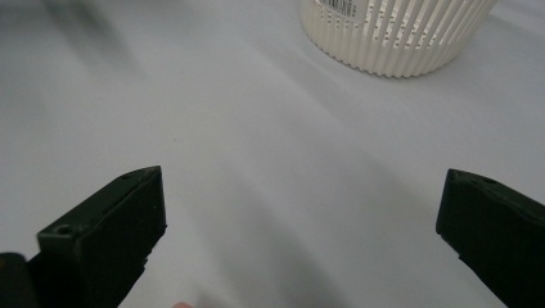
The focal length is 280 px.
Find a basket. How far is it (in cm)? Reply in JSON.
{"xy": [396, 37], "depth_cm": 19.4}
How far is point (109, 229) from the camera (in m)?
0.063
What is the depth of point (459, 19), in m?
0.182
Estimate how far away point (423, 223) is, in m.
0.163
